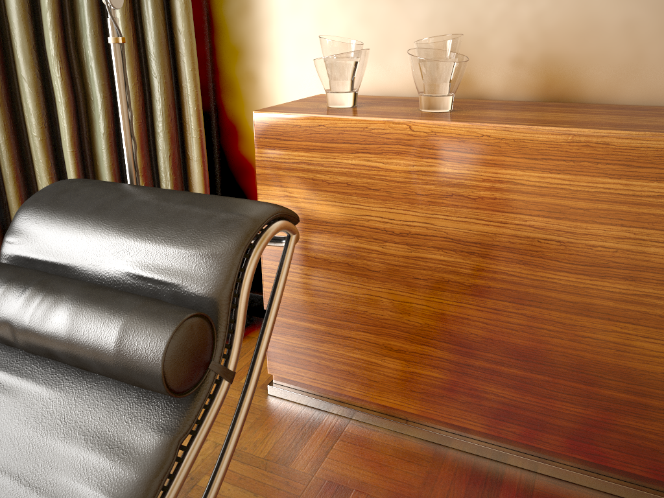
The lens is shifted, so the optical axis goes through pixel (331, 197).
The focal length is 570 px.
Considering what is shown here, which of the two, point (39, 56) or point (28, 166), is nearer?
point (39, 56)

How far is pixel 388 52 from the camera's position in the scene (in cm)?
179

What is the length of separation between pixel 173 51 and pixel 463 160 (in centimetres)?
107

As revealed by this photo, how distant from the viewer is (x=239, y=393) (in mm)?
1816

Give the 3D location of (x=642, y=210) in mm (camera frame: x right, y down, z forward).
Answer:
(647, 27, 1192)

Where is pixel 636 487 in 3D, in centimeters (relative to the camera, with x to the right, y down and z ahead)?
(73, 70, 138)

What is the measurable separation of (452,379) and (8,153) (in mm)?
1487

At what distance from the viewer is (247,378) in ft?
3.39

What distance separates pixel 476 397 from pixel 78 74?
153 cm

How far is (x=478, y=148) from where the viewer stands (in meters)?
1.31

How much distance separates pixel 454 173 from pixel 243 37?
1.01 meters

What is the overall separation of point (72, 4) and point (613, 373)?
5.90 feet

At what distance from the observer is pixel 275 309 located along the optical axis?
107 centimetres

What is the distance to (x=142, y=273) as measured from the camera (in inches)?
39.4

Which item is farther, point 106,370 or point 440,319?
point 440,319

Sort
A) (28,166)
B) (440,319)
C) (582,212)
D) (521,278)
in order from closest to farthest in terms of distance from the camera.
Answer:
(582,212) < (521,278) < (440,319) < (28,166)

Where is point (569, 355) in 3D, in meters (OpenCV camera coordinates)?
(0.56, 0.37, 1.34)

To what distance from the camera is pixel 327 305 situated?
160 centimetres

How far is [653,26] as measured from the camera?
1.47 metres

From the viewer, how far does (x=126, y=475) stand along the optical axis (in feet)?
2.75

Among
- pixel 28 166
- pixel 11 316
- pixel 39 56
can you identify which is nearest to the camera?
pixel 11 316

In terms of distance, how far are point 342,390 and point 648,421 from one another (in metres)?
0.78

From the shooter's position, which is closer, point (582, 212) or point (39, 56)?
point (582, 212)
